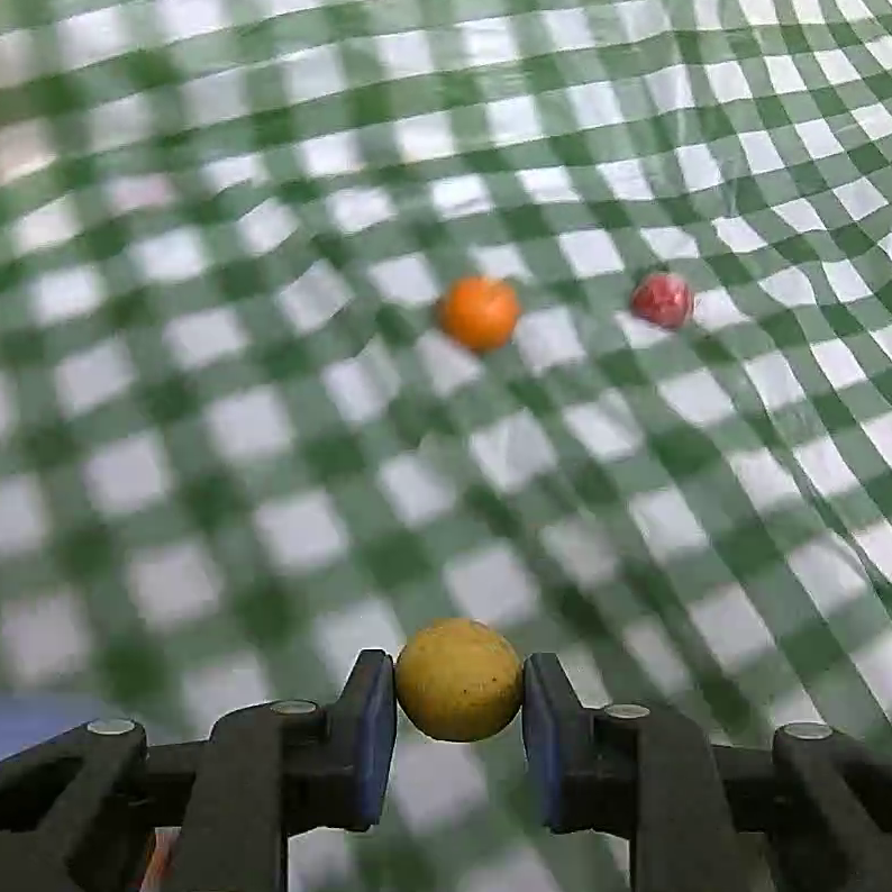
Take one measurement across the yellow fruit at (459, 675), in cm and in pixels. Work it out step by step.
True size ≈ 2.1 cm
Opposite edges: (459, 618), (459, 742)
Size in the image = 742 - 618 = 124 px
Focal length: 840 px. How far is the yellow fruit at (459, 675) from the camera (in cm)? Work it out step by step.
Distance from the camera = focal length * true size / size in the image = 840 * 2.1 / 124 = 14.2 cm
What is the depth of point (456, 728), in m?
0.133
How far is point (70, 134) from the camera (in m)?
0.422
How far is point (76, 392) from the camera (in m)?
0.369
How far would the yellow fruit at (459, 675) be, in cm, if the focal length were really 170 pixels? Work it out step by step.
Distance from the camera = focal length * true size / size in the image = 170 * 2.1 / 124 = 2.9 cm
